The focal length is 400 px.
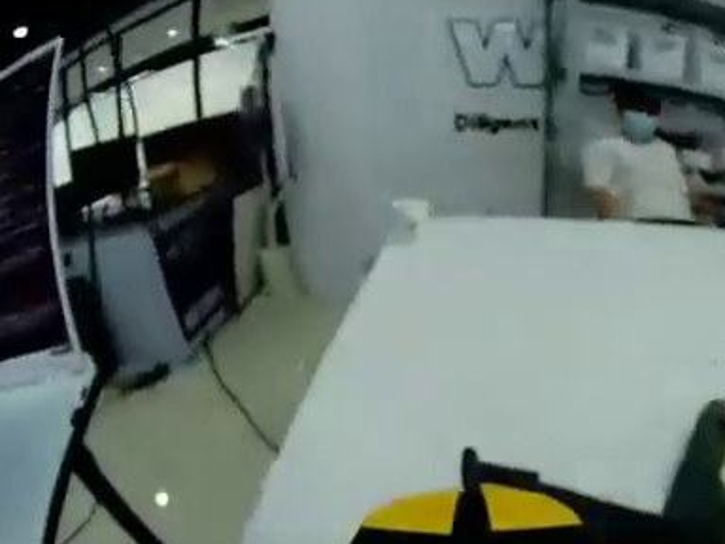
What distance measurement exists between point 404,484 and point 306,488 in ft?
0.24

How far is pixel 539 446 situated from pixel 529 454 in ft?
0.04

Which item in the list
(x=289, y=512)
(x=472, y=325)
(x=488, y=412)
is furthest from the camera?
(x=472, y=325)

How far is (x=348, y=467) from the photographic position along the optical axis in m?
0.27

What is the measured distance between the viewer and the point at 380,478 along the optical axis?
0.862 feet

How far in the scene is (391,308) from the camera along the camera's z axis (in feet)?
1.56

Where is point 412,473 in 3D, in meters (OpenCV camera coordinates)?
(0.031, 0.145, 0.265)

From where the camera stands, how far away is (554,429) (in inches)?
11.18

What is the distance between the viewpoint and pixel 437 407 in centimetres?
32.4

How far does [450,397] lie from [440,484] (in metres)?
0.09

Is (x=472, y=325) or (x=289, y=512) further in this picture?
(x=472, y=325)

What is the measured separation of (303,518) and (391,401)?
134mm

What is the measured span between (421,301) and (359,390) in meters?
0.17

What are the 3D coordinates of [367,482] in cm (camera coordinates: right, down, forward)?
(-0.3, 14.8, 26.0)

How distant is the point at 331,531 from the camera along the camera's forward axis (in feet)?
0.74

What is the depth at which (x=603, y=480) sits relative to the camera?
0.23m

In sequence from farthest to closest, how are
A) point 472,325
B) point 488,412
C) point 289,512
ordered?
point 472,325 > point 488,412 > point 289,512

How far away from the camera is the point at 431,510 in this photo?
0.09 m

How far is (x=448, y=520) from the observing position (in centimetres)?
8.7

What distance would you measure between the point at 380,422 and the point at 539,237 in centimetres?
52.1

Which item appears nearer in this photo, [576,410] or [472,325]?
[576,410]

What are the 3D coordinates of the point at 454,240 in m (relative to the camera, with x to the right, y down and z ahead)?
(0.154, -0.054, 0.672)
